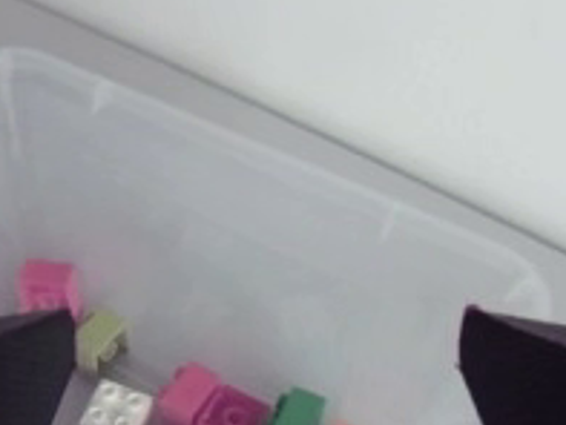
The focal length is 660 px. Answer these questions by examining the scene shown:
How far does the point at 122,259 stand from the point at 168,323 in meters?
0.043

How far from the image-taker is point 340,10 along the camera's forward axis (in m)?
0.490

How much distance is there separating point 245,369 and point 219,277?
0.064 meters

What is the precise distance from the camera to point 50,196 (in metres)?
0.338

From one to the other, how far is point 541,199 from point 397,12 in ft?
0.616

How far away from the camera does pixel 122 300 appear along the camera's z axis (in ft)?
1.183

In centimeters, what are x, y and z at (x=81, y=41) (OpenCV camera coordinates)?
(-20.4, -17.1, 62.3)

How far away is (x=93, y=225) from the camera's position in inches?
13.21

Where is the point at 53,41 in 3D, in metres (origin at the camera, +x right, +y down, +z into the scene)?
(-0.233, -0.170, 0.616)

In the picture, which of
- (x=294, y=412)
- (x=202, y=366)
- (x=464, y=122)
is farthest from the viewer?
(x=464, y=122)

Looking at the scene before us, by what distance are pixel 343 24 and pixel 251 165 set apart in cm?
26.8

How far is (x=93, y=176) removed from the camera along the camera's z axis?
31.5 cm

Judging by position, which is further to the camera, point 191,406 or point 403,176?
point 403,176

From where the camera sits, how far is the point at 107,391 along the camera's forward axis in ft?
1.135

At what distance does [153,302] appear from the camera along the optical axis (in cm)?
34.9

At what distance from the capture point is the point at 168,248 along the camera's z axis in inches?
12.59

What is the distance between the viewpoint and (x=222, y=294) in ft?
1.052

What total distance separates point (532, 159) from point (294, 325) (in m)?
0.269

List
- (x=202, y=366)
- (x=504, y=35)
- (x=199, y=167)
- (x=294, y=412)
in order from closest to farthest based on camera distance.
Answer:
(x=199, y=167)
(x=294, y=412)
(x=202, y=366)
(x=504, y=35)

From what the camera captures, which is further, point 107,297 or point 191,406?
point 107,297

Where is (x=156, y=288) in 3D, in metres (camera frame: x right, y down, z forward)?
(-0.067, 0.041, 0.340)

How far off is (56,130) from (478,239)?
205 mm

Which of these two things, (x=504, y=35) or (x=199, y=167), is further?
(x=504, y=35)
